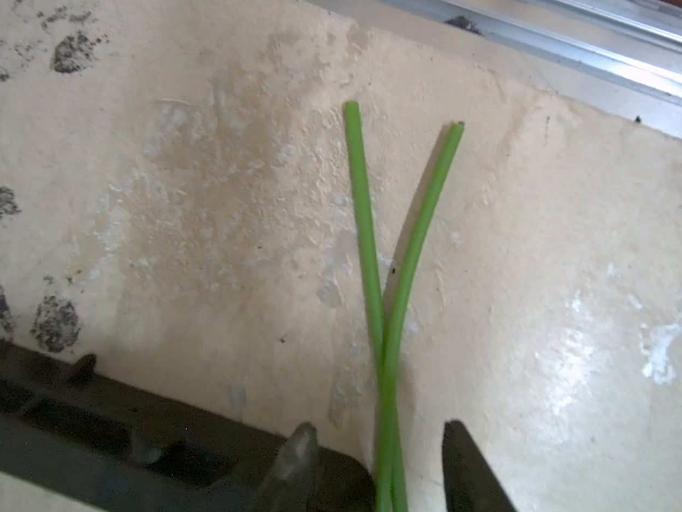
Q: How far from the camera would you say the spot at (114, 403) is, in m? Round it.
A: 0.13
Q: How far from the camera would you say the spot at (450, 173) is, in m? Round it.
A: 0.12
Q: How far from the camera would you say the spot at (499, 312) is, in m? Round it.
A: 0.12
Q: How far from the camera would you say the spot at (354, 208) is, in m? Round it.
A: 0.13
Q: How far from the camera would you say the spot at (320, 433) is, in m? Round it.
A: 0.13
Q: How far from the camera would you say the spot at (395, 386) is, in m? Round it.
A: 0.12
